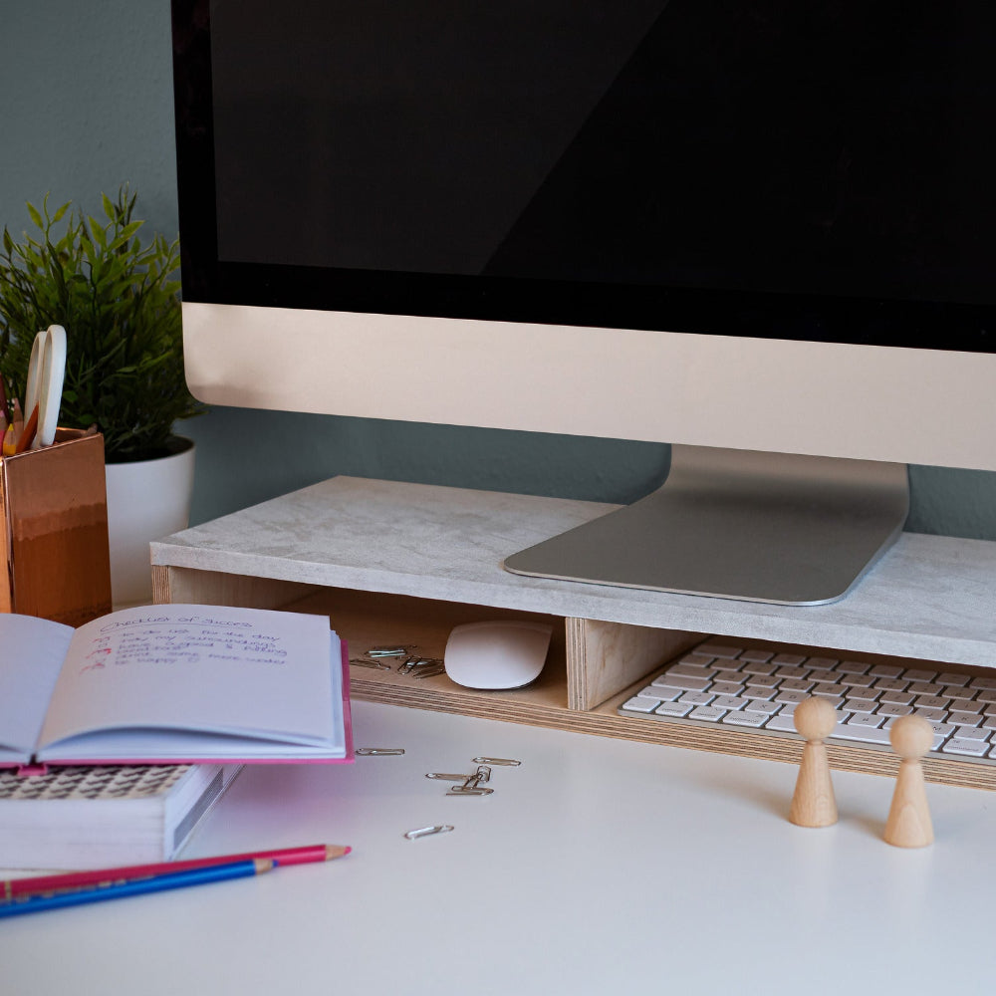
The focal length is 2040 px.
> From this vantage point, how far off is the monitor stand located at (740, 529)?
~1.113 m.
